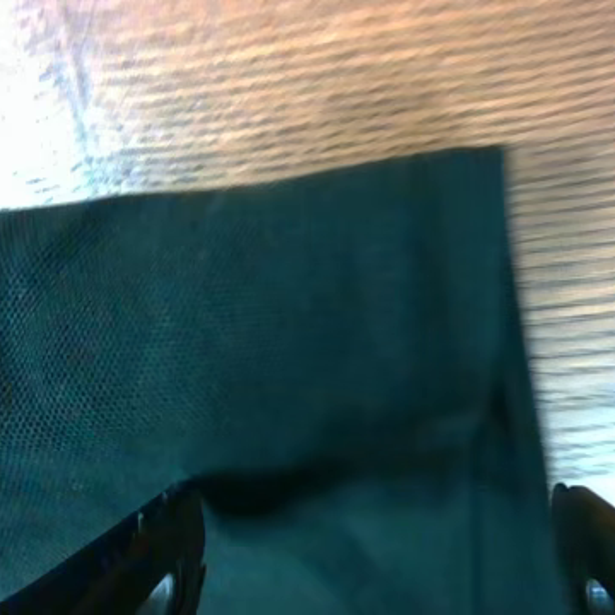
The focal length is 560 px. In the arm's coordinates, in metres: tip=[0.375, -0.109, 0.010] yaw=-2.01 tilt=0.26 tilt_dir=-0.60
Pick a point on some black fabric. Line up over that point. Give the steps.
Black fabric: pixel (251, 339)
Going straight down, the gripper lands at: (384, 455)
Gap right in the picture ~ -0.026 m
Gap up in the picture ~ 0.025 m
Picture right, in the arm's axes = (cos(yaw), sin(yaw)) = (cos(-2.01), sin(-2.01)) = (-0.425, -0.905)
Picture up, in the arm's axes = (-sin(yaw), cos(yaw)) = (0.905, -0.425)
Move = gap right * picture right + gap up * picture up = -0.026 * (-0.425, -0.905) + 0.025 * (0.905, -0.425) = (0.034, 0.013) m
Target = tip + move = (0.375, -0.109) + (0.034, 0.013) = (0.409, -0.096) m
Length of the move = sqrt(0.034**2 + 0.013**2) = 0.036 m
Lined up before moving (within 0.02 m)? 0.036 >= 0.02, so no
